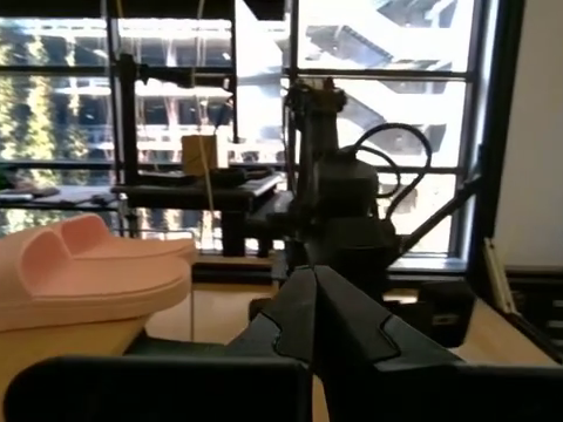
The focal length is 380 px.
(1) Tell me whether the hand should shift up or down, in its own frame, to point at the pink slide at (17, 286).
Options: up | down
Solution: down
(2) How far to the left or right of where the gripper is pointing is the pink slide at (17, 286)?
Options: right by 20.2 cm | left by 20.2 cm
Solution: left by 20.2 cm
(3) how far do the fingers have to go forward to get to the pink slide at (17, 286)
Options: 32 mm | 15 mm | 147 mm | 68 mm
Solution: 147 mm
